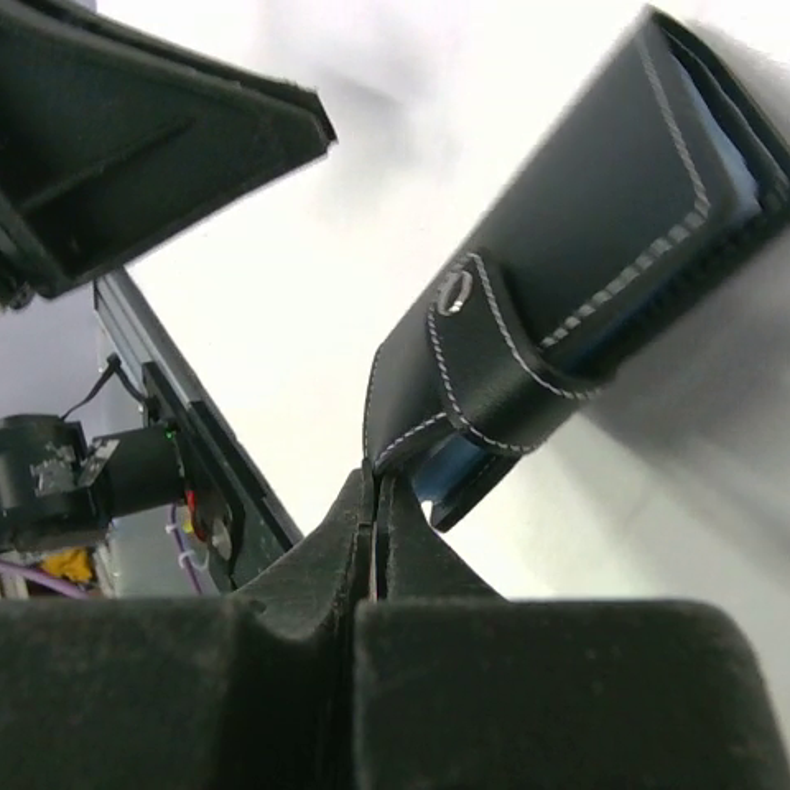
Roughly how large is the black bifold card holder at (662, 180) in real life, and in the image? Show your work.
Physical size ≈ 10.0 cm
Edges: (403, 473), (744, 89)
Size in pixels = √((744 − 403)² + (473 − 89)²) = 514 px
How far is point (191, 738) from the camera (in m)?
0.032
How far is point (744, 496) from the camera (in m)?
0.145
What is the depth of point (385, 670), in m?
0.032
